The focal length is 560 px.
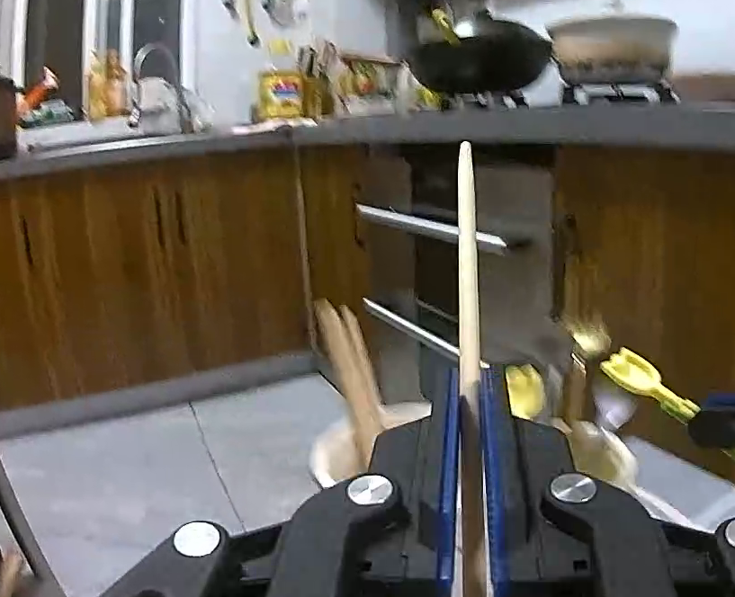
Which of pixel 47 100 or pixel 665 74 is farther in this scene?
pixel 47 100

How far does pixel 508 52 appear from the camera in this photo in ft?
3.536

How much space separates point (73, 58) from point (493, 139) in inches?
72.14

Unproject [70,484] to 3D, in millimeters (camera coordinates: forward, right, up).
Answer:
(1226, -780, -482)

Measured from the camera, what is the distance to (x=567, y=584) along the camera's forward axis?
6.5 cm

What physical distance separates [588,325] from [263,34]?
201.3 centimetres

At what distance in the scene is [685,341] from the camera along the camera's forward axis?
1.808ft

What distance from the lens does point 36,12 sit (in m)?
1.671

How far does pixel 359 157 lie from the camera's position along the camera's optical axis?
1.238 metres

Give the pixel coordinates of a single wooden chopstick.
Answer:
[469, 253]

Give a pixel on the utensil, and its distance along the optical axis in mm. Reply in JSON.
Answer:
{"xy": [640, 378], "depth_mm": 228}

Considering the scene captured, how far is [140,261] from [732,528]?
1.588 meters

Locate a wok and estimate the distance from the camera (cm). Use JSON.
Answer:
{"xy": [482, 59], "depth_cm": 109.6}

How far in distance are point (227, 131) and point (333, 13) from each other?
689 millimetres

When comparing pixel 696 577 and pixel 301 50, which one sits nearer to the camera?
pixel 696 577

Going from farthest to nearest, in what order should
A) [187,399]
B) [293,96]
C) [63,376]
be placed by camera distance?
[293,96] > [187,399] > [63,376]

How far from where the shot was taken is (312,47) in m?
2.011

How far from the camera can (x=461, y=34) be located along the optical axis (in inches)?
42.00

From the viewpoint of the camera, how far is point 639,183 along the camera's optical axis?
1.867ft

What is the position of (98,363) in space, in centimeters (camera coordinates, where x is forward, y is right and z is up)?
(148.8, -79.7, -20.1)
